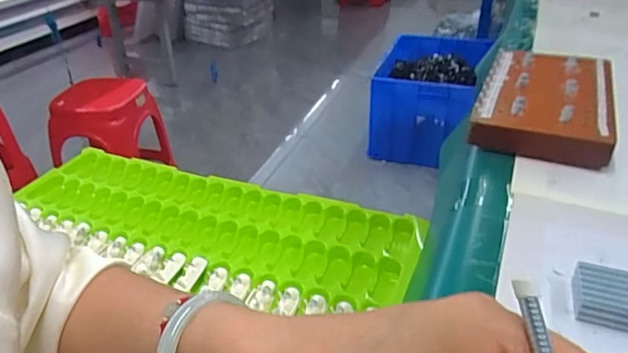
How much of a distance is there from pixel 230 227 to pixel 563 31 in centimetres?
59.5

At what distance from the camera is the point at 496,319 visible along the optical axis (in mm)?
169

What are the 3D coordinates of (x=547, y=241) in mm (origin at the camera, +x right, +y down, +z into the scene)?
(166, 47, 376)

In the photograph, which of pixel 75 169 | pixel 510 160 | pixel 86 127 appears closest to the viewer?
pixel 510 160

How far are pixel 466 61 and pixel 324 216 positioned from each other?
5.769 feet

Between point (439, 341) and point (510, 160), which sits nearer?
point (439, 341)

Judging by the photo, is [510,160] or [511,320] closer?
[511,320]

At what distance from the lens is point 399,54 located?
256.7 centimetres

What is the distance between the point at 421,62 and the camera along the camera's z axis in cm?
231.4

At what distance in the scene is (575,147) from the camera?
0.457m

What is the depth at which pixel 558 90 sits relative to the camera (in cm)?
52.6

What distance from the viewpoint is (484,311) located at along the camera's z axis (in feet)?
0.561

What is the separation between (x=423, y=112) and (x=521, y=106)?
5.155 ft

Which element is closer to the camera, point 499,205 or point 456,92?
point 499,205

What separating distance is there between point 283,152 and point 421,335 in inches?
94.15

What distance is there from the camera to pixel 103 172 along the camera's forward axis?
821 millimetres

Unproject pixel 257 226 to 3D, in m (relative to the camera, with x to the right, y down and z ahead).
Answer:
(-0.078, 0.067, 0.661)

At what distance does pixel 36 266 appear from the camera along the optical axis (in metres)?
0.262

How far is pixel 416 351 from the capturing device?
0.168m

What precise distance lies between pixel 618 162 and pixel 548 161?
5.3cm

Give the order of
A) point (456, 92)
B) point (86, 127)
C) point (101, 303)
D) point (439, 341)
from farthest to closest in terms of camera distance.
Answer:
point (456, 92) > point (86, 127) > point (101, 303) > point (439, 341)

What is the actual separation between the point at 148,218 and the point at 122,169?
0.479 feet

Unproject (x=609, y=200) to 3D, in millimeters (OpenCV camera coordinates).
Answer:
(230, 19, 416)
